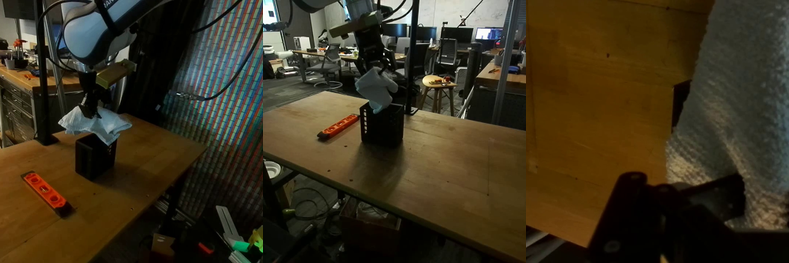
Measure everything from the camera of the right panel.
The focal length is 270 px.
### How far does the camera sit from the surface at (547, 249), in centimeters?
The depth is 107 centimeters.

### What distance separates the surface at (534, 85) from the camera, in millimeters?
The depth is 487 millimeters.

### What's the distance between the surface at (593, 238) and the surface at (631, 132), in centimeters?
Somewhere around 35 centimeters.

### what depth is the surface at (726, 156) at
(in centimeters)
13 centimeters or so.

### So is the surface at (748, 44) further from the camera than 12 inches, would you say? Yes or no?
no

